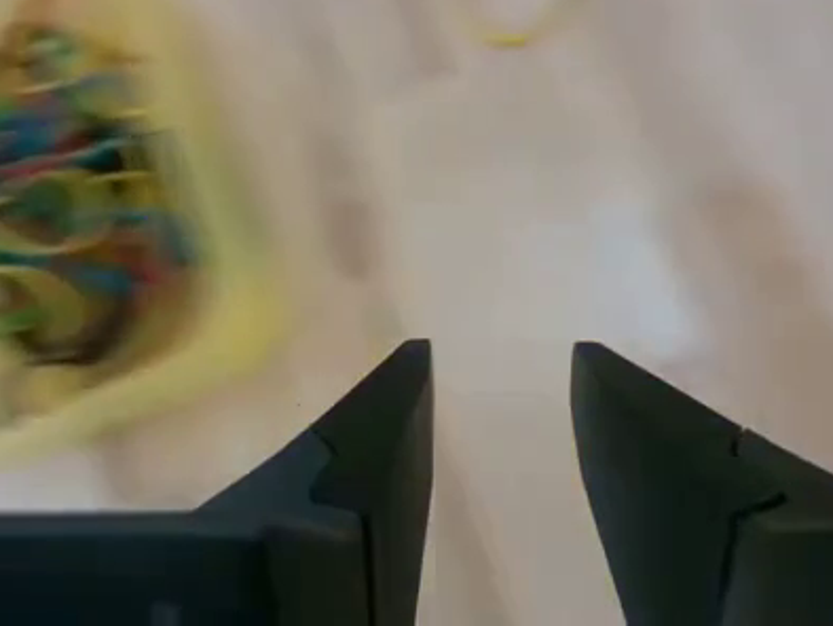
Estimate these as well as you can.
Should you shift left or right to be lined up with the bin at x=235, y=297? Pretty sure it's left.
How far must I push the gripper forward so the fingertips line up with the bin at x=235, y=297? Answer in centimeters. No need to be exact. 14 cm ahead.
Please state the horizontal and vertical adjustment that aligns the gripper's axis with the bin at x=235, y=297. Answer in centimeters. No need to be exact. It's 9 cm to the left and 5 cm down.
